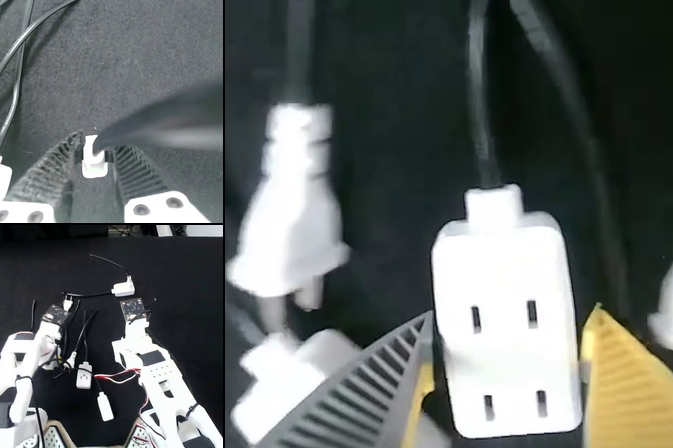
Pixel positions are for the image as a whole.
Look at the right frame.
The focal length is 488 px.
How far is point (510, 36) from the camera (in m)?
0.106
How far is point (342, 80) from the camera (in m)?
0.111
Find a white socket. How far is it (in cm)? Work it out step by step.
Pixel: (503, 286)
Edges: (494, 188), (514, 435)
Apparent size = √((514 - 494)² + (435 - 188)²) = 248 px
Real size ≈ 5.9 cm
Distance = focal length × real size / apparent size = 488 × 5.9 / 248 = 11.6 cm
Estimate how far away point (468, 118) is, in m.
0.111
